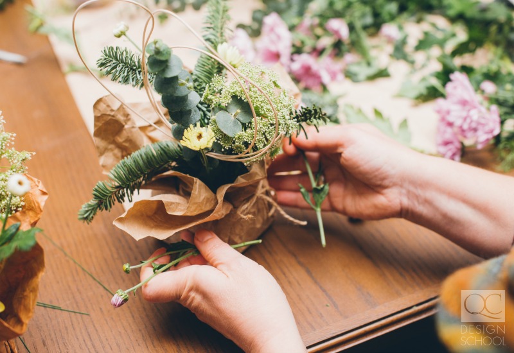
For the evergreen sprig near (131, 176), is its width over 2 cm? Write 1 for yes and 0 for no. 1
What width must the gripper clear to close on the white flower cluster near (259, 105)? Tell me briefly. Maybe 9.7 cm.
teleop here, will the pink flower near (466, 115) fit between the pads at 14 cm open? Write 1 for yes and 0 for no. 1
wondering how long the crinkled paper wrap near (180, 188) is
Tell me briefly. It's 21.7 cm long.
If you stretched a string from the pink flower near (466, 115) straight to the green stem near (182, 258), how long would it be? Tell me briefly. The distance is about 44.1 cm.
